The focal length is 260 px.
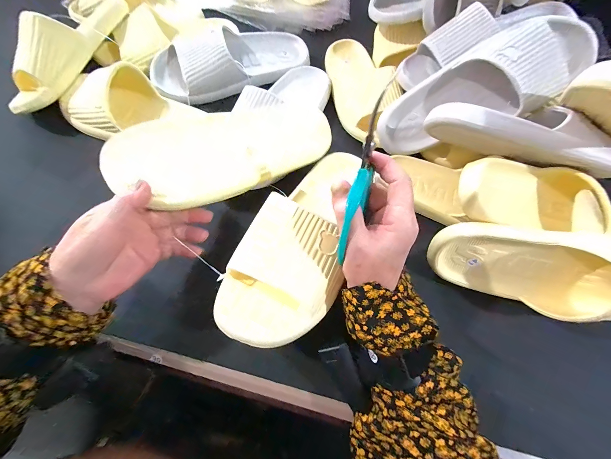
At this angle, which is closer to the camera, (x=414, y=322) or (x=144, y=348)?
(x=414, y=322)

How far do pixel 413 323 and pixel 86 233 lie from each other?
0.923 ft

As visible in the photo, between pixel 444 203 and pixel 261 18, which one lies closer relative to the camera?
pixel 444 203

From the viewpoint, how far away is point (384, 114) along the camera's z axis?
1.238 feet

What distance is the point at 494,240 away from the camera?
0.288 metres

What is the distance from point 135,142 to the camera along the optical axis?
0.252 metres

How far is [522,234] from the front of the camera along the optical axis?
0.921 ft

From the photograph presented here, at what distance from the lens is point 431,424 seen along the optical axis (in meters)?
0.200

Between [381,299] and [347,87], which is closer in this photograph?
[381,299]

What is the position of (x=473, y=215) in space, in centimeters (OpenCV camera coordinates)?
(18.8, -1.6, 28.9)

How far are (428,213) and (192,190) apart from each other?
309mm

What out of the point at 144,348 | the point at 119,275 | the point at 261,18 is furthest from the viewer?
the point at 261,18

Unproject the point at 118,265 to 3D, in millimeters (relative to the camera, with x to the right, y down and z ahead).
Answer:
(-173, 33, 239)

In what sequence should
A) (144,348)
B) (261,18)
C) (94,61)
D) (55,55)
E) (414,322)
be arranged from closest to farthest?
(414,322), (144,348), (55,55), (94,61), (261,18)

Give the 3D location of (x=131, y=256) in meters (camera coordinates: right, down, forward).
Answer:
(-0.168, 0.026, 0.249)

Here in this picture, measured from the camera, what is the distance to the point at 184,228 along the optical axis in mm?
284

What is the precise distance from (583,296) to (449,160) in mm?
230

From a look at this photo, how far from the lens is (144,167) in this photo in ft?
0.829

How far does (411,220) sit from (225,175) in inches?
7.48

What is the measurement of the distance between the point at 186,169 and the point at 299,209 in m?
0.126

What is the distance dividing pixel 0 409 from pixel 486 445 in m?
0.407

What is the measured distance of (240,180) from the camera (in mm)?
280

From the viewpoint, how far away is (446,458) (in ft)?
0.683
